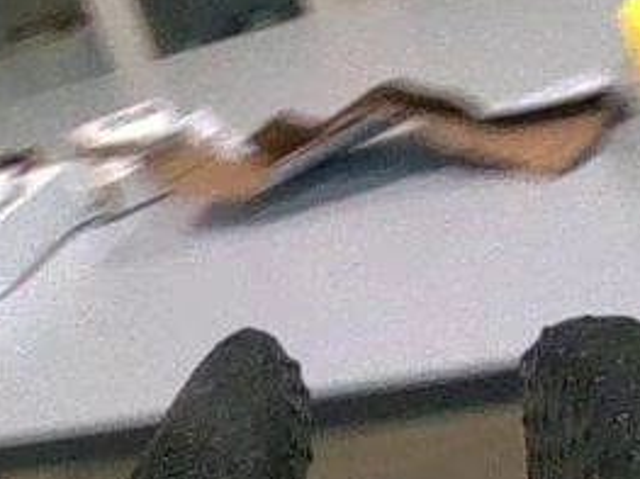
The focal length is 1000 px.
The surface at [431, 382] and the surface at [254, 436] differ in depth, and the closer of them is the surface at [254, 436].
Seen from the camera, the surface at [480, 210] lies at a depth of 41 centimetres.
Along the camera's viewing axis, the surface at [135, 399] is 36 centimetres out.
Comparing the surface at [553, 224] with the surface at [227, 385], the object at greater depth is the surface at [553, 224].
